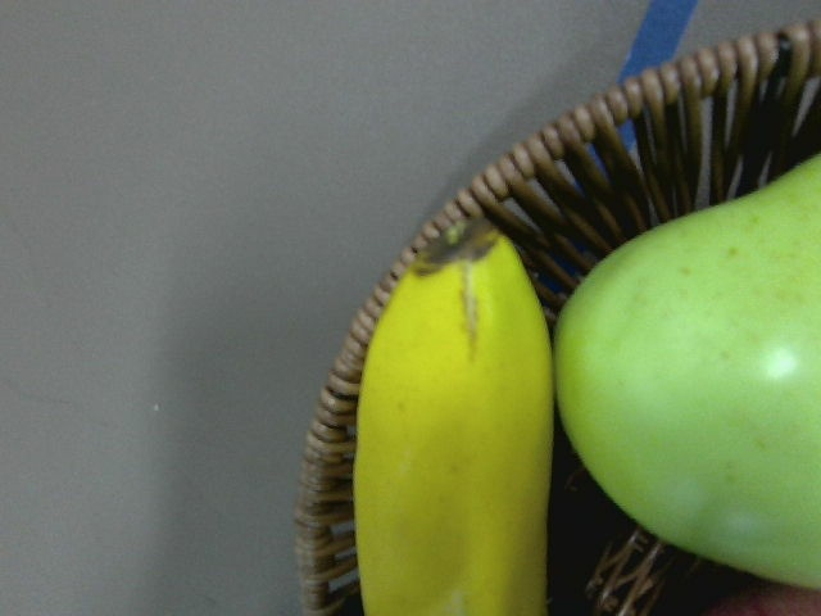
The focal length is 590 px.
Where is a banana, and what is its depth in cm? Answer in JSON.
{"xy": [454, 420], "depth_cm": 9.5}
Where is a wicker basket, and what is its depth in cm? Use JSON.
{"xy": [722, 118], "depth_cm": 12.0}
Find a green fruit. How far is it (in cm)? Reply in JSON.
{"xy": [688, 336], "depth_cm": 8.9}
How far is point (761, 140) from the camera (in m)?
0.120
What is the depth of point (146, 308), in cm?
18.7
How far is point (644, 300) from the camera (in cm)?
9.3
